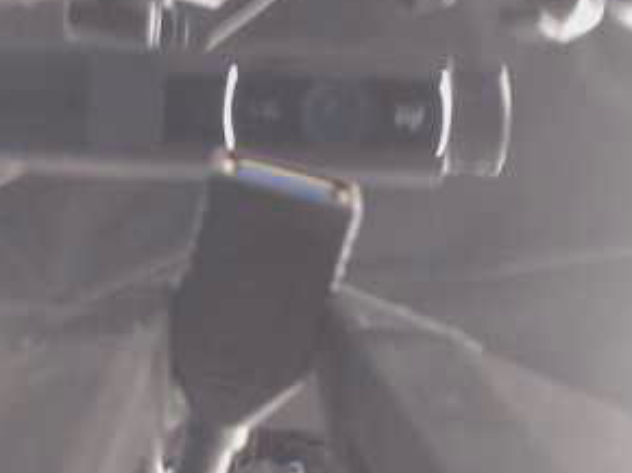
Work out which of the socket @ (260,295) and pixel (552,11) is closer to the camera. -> the socket @ (260,295)
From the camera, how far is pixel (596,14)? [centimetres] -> 40.5 cm
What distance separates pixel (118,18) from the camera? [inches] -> 17.7 in
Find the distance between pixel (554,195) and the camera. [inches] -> 34.7 in
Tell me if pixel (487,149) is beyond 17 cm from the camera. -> yes
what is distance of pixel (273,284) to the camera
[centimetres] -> 15.7 cm
